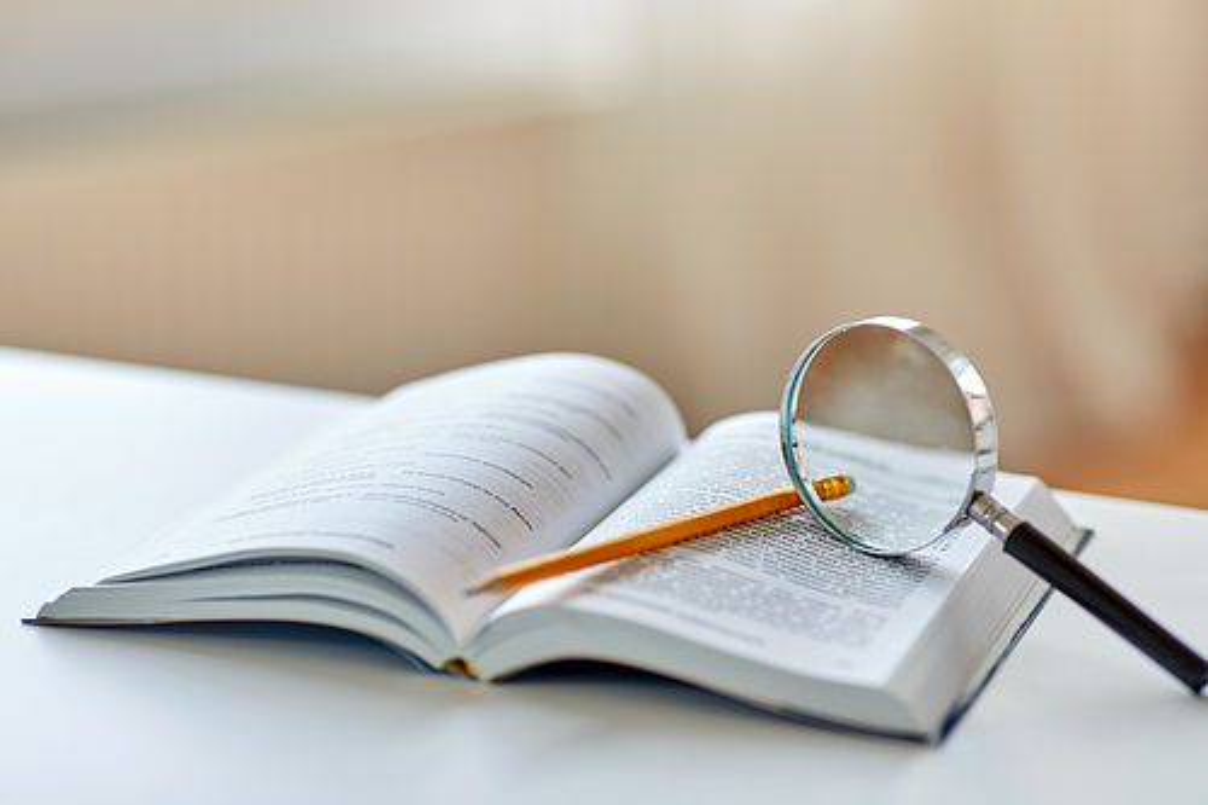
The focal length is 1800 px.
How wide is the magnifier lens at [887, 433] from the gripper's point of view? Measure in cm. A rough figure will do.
8 centimetres

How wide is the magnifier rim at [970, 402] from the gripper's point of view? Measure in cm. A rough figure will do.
8 centimetres

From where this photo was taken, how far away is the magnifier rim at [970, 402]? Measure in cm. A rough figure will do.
62 centimetres

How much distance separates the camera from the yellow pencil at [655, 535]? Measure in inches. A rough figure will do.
25 inches

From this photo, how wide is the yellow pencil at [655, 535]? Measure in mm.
7 millimetres

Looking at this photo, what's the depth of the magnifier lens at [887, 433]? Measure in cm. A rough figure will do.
66 centimetres

